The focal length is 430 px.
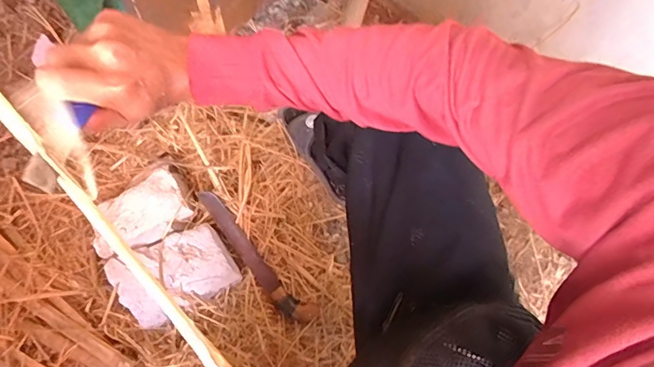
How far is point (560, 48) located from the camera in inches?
33.78

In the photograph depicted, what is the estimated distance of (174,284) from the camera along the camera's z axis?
2.508 ft

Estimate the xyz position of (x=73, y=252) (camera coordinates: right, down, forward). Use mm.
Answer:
(-516, 140, 875)

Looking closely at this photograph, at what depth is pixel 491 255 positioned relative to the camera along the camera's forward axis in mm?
466

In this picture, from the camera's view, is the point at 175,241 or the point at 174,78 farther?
the point at 175,241

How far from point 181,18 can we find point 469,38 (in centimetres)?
64.2

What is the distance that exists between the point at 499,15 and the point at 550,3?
4.29 inches

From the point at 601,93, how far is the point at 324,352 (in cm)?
66.6

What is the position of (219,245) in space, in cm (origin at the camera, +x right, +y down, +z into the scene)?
(-20.0, 11.5, 80.0)

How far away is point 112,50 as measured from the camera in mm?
304

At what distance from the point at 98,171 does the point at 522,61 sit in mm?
885

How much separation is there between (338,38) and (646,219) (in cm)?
24.7

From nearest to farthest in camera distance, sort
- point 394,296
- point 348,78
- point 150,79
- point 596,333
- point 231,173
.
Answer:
1. point 596,333
2. point 150,79
3. point 348,78
4. point 394,296
5. point 231,173

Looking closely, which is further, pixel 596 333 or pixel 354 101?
pixel 354 101

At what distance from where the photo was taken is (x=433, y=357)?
14.59 inches

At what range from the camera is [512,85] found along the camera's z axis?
0.31 meters

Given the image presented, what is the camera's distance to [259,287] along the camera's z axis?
82.5 centimetres

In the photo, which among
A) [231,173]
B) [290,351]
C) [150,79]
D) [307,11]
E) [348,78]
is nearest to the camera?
[150,79]

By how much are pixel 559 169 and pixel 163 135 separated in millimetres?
796

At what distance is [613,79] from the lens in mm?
270

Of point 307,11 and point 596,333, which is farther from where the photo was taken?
point 307,11

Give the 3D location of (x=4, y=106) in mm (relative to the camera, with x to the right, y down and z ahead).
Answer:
(-200, -48, 267)

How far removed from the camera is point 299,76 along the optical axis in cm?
36.3
